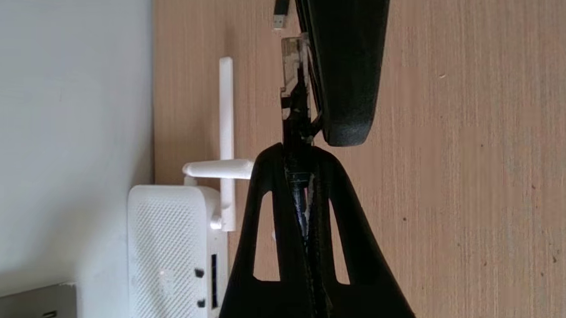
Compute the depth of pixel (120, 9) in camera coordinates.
Around 473 millimeters

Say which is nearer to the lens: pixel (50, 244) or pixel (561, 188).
Pixel (561, 188)

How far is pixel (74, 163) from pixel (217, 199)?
Around 155 millimeters

